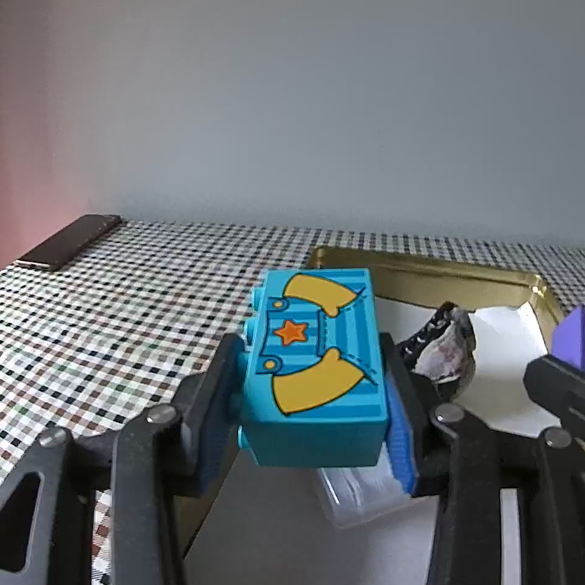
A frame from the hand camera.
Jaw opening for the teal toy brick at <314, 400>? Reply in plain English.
The teal toy brick at <314, 400> has a width of 3.8 cm.
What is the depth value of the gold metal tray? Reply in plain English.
From the lens, the gold metal tray is about 29.5 cm away.
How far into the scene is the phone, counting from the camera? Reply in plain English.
The camera sees the phone at a depth of 38.4 cm.
